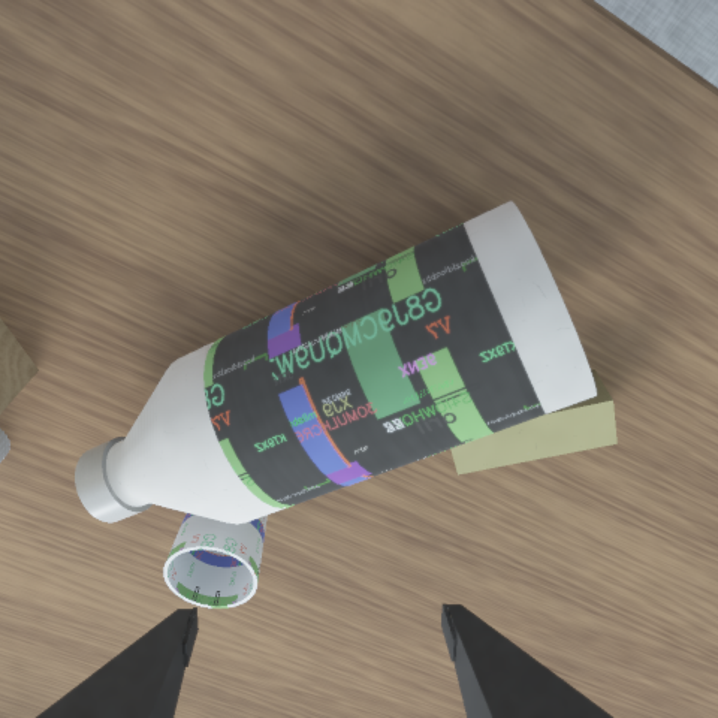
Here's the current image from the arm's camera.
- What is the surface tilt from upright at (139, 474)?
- 52°
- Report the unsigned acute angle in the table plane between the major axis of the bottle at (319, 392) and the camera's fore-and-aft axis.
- 61°
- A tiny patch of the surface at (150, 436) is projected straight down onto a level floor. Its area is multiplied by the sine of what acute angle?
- 35°
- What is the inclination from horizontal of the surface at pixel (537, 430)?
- 0°
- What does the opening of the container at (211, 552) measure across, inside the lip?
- 0.035 metres
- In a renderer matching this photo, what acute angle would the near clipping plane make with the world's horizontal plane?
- 32°
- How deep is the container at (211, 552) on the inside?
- 0.040 metres
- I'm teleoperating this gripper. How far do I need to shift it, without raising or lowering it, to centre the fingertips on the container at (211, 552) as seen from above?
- 0.070 metres
